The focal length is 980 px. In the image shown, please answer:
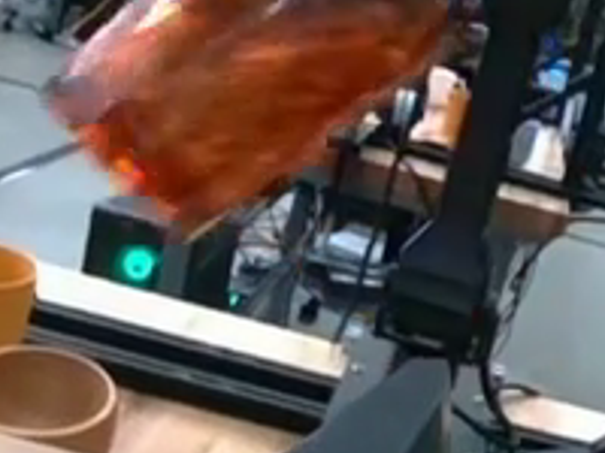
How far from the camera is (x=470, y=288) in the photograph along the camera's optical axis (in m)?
0.71

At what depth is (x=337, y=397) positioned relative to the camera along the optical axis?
798 millimetres

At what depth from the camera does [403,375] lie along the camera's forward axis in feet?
0.33

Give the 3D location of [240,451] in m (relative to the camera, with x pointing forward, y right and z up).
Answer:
(0.733, -0.041, -0.163)

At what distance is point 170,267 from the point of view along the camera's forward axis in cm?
209.3

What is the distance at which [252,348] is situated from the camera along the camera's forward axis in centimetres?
88.0

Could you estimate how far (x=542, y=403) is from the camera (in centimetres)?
84.9

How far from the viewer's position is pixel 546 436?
0.78 meters

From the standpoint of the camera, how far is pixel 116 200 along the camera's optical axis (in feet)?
7.96

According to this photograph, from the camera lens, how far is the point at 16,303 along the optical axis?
69.7 cm
